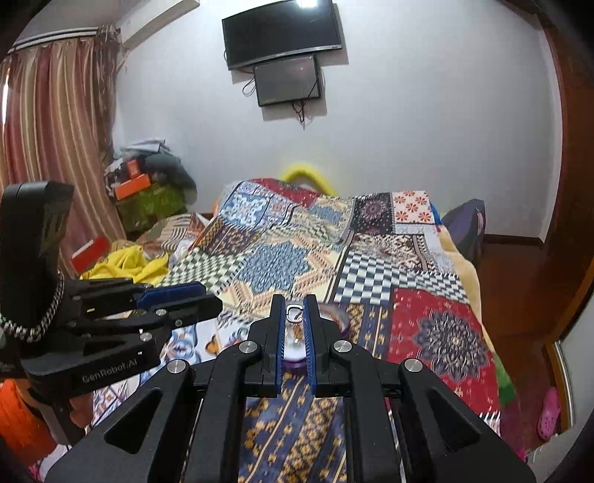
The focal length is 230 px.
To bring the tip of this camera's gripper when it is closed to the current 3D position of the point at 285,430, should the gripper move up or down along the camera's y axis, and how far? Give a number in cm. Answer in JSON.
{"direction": "down", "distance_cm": 14.2}

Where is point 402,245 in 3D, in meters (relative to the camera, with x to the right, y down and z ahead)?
(0.299, -0.001, 0.554)

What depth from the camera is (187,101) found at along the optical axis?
135.5 centimetres

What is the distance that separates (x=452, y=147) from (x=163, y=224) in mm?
1795

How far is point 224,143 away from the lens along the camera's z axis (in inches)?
58.33

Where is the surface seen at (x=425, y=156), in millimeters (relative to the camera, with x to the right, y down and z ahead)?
(835, -546, 1153)

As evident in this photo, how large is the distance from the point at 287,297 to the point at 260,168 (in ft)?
4.370

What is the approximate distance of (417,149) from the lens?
115.0 cm

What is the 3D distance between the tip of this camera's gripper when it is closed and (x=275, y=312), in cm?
2.6

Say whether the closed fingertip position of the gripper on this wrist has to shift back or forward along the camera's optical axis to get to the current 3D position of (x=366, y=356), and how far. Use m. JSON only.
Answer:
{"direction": "back", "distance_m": 0.056}

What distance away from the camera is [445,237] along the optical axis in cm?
54.4

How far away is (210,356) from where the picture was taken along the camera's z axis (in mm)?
255

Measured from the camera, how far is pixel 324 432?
16.1cm

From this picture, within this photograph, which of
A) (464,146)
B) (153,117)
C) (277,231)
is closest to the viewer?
(277,231)

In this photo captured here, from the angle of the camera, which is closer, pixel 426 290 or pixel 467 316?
pixel 467 316

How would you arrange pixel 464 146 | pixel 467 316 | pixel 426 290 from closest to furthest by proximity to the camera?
pixel 467 316 → pixel 426 290 → pixel 464 146

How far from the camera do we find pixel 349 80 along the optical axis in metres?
1.053

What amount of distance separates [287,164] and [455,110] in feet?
3.841

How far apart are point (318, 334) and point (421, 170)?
1473 millimetres

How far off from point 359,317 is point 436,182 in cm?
134.4

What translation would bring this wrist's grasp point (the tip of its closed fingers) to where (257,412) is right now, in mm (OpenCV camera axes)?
(-34, 137, 62)

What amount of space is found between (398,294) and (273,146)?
1341mm

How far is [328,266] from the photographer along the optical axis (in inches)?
15.10

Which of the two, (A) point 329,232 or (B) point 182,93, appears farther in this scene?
(B) point 182,93

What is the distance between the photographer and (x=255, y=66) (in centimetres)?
107.6

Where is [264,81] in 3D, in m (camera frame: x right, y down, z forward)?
(-0.153, -0.986, 1.121)

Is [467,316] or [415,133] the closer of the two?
[467,316]
